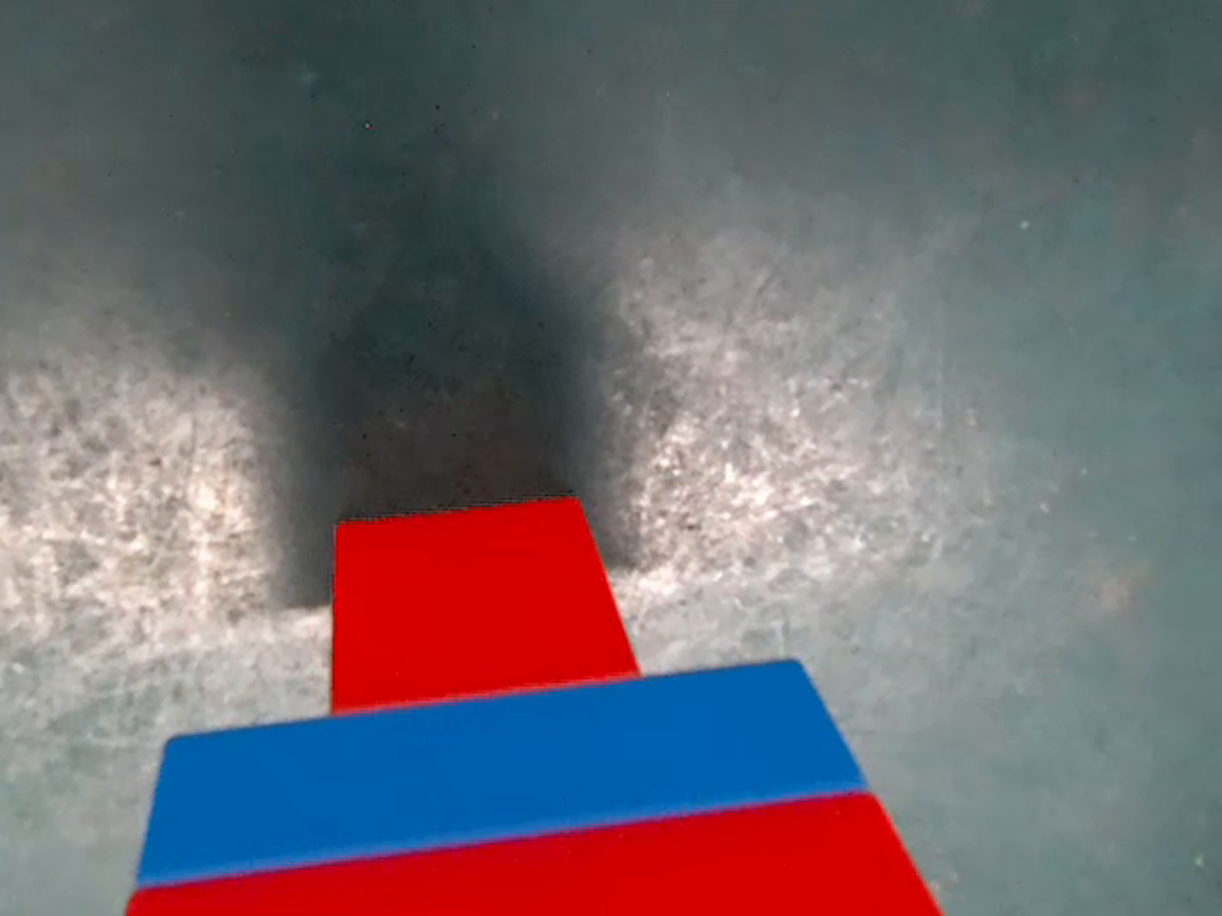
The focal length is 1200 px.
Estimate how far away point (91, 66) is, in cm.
12.3
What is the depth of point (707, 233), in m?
0.14
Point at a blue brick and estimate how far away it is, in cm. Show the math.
Position in the image: (721, 739)
Edges: (152, 812), (831, 723)
Span in the image = √((831 − 152)² + (812 − 723)²) = 685 px
Physical span ≈ 5.6 cm
Distance from the camera = focal length × physical span / span in the image = 1200 × 5.6 / 685 = 9.8 cm
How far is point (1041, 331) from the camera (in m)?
0.15
